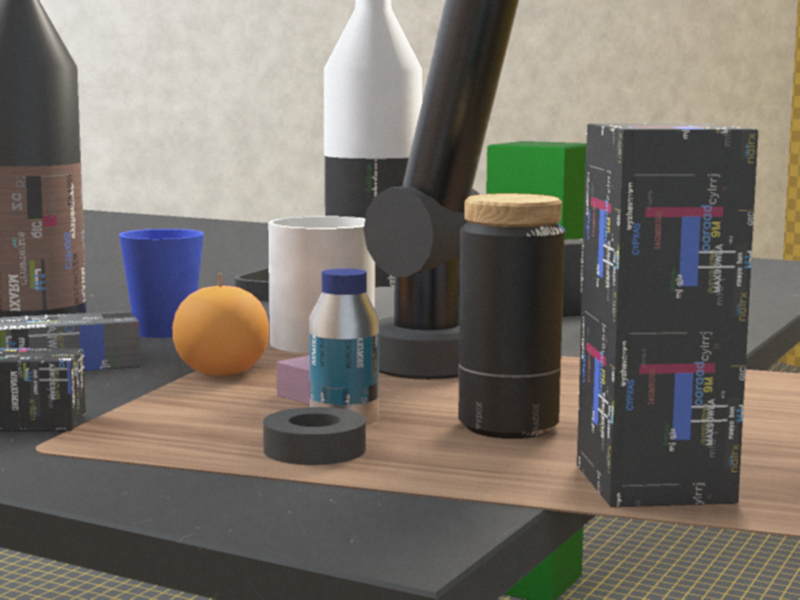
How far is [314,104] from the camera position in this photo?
12.992 feet

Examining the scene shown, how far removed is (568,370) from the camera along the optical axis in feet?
3.31

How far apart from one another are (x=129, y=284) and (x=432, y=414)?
1.220ft

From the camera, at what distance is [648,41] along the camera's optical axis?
4484 millimetres

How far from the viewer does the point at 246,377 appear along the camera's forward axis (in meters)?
0.98

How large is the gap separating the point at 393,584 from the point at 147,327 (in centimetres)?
59.0

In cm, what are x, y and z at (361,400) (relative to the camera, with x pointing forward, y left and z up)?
(84.5, 2.5, -6.6)

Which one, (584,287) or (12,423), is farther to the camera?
(12,423)

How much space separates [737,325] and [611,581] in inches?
87.98

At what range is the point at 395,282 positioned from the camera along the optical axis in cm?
99.7

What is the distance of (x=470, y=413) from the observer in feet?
2.70

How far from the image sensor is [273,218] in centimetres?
395.8

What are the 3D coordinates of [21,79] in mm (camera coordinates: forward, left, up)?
(1004, 294, 171)

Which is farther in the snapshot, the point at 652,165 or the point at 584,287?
the point at 584,287

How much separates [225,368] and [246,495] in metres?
0.26

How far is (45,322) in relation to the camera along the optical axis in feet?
3.29

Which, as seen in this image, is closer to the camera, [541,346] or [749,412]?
[541,346]

